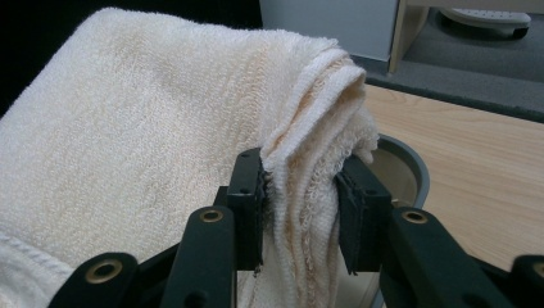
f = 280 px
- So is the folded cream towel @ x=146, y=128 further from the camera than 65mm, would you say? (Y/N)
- Y.
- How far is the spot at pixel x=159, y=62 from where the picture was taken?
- 13.9cm.
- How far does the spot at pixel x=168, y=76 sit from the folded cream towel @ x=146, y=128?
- 2.8cm.
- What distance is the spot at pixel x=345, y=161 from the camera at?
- 9.3cm.
